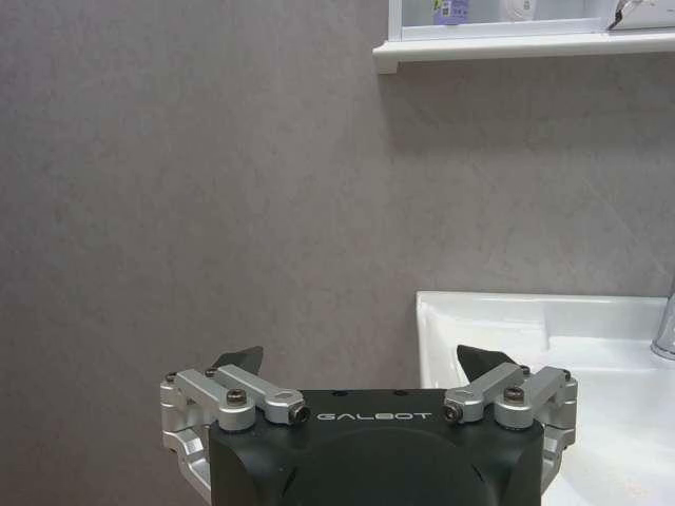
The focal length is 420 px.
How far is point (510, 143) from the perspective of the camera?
2.168ft

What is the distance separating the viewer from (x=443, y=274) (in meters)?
0.731

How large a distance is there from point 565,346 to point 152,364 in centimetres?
78.4

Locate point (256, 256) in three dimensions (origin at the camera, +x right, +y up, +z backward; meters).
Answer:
(-0.151, 0.003, -0.769)

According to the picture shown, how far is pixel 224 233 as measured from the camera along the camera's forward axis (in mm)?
766

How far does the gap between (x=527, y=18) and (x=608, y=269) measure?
42.0 cm

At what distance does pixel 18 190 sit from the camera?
0.797m

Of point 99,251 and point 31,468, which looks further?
point 31,468

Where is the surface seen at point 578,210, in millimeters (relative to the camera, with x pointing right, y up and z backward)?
(391, 78, -673)

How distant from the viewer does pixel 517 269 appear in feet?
2.335

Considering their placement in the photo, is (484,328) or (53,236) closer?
(484,328)

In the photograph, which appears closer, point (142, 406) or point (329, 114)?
point (329, 114)

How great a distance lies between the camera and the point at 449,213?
0.702 m

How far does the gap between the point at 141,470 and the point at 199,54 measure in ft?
2.935

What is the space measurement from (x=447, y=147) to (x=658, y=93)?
313 millimetres

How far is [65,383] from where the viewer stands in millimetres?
906

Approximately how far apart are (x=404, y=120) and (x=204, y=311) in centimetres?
51.3

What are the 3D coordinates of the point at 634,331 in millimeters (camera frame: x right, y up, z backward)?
(487, -121, -678)

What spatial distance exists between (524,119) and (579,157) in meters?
0.106

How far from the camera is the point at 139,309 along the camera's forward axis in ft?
2.728

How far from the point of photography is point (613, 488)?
1.788 ft

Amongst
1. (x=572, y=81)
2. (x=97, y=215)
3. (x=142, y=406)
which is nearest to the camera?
(x=572, y=81)

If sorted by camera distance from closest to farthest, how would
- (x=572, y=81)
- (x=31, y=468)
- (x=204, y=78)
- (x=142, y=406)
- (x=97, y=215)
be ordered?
(x=572, y=81) → (x=204, y=78) → (x=97, y=215) → (x=142, y=406) → (x=31, y=468)
